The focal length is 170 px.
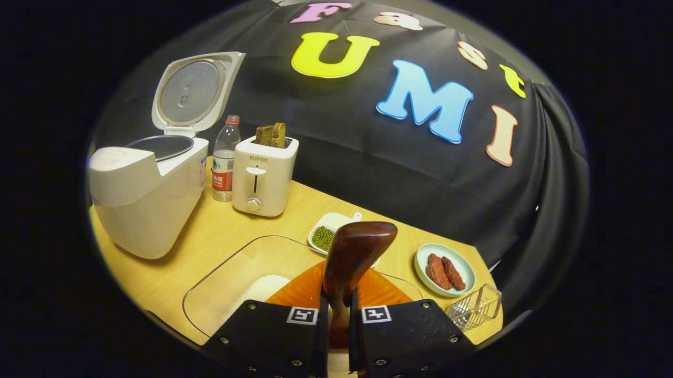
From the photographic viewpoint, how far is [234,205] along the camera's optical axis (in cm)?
33.9

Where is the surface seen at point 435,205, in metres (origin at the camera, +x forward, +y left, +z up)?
(0.591, -0.384, -0.055)

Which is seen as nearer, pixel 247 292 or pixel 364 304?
pixel 364 304

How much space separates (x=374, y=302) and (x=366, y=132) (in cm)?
57.4

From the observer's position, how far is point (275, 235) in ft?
1.05

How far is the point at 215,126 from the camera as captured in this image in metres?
0.57

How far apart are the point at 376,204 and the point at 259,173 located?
45.9 cm

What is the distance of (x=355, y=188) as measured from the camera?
628mm

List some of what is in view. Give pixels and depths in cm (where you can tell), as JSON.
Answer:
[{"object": "cooker", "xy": [144, 194]}, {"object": "mesh holder", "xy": [476, 307]}, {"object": "spoon", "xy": [351, 257], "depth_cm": 7.4}, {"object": "clear tray", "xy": [231, 283]}]

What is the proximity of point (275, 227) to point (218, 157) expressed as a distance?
221mm

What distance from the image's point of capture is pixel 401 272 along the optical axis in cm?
31.0

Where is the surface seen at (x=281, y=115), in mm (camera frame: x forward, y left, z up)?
(566, 220, 339)

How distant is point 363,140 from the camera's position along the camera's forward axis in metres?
0.56

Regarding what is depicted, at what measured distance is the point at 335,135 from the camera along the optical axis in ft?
1.88

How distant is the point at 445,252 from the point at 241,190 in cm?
55.7

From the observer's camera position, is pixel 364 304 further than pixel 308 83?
No

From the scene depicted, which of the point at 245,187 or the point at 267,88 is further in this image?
the point at 267,88

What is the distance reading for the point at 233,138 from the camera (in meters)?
0.30
